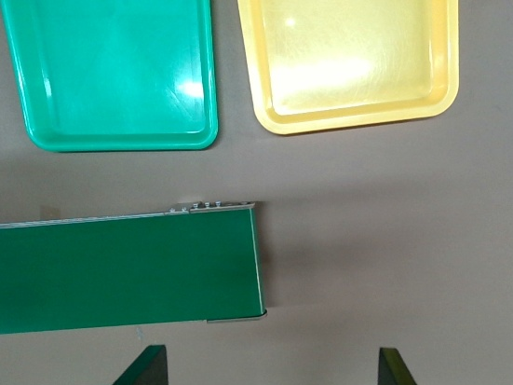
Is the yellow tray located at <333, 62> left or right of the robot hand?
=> Right
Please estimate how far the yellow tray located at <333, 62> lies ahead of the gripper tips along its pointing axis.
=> 13.4 in
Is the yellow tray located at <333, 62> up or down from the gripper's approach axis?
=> Up
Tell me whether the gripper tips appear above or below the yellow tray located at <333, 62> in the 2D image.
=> Below
